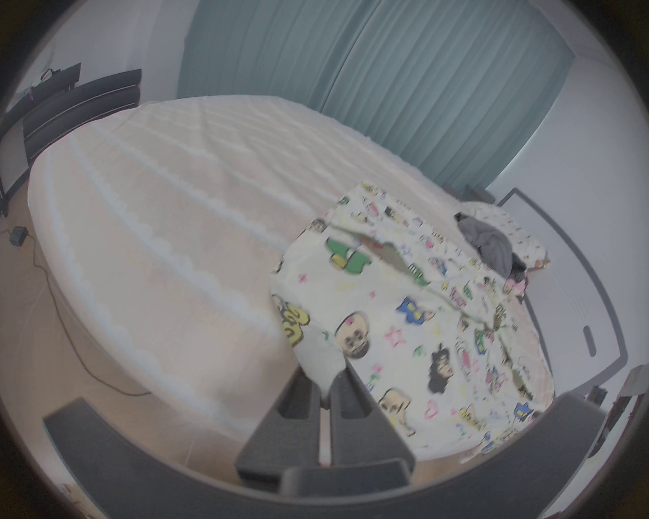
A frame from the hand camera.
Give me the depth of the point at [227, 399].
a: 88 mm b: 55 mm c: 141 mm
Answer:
a
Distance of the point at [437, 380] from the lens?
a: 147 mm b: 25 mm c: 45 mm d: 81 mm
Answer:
a
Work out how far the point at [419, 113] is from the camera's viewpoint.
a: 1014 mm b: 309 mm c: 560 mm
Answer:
a
